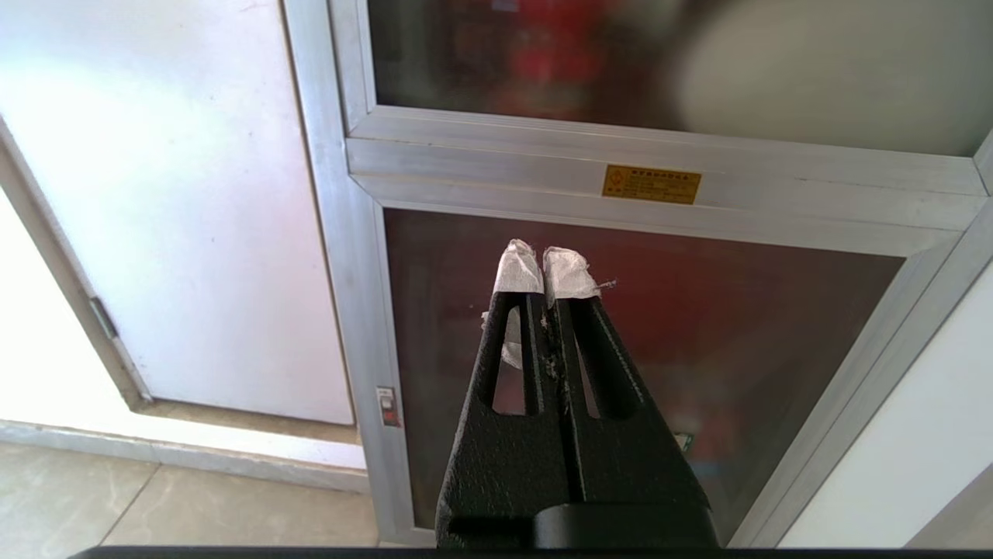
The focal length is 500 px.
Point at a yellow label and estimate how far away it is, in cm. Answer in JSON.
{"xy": [663, 185], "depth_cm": 50.6}
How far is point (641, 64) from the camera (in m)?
0.456
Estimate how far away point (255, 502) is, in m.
1.218
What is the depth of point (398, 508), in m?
0.915
